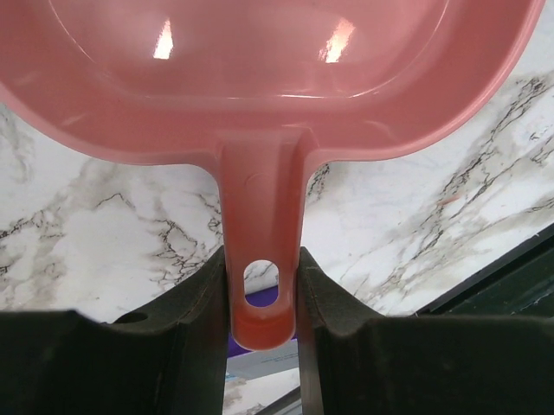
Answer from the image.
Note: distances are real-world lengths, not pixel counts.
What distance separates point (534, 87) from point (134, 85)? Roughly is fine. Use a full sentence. The vector from point (534, 87) to point (134, 85) has a length of 16 cm.
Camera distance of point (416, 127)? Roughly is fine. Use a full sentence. The distance from the camera to point (416, 127) comes out to 10 cm.
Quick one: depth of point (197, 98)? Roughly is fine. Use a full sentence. Looking through the camera, point (197, 98) is about 11 cm away.
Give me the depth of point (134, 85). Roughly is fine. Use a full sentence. The z-distance from the camera to point (134, 85) is 11 cm.
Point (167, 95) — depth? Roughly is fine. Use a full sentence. The estimated depth of point (167, 95) from the camera is 11 cm.
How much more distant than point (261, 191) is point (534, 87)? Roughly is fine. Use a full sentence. The depth of point (534, 87) exceeds that of point (261, 191) by 4 cm.
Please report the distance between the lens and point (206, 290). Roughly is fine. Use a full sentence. Seen from the camera, point (206, 290) lies at a depth of 10 cm.
